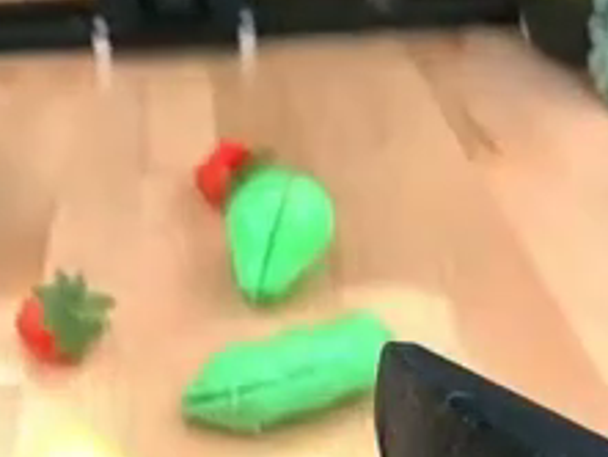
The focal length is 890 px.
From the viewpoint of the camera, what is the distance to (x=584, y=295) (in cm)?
43.8

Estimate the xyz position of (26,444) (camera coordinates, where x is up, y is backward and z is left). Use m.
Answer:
(-0.085, -0.334, 0.108)

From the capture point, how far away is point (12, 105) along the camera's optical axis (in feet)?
1.904

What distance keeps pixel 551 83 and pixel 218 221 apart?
0.874 feet

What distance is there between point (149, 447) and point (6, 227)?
0.581 ft

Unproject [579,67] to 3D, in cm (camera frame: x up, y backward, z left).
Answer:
(10.7, -64.5, -17.5)

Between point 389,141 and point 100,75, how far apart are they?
8.32 inches

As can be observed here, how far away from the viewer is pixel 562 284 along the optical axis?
0.443 m

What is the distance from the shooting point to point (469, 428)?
8.9cm

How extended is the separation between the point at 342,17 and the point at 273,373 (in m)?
0.399

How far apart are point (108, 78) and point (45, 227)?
0.193 m

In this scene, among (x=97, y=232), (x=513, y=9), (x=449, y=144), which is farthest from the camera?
(x=513, y=9)

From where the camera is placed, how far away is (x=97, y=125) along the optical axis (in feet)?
1.838

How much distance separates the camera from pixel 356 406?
36.7 cm

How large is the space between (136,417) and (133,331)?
0.175 ft

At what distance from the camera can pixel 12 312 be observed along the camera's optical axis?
40.1cm

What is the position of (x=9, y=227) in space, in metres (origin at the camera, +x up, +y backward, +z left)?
(0.001, -0.459, 0.157)

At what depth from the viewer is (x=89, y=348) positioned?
1.252 feet

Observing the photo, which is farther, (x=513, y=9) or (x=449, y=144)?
(x=513, y=9)

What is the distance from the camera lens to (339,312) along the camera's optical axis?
41.7 centimetres

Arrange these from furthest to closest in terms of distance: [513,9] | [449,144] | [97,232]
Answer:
[513,9] > [449,144] > [97,232]
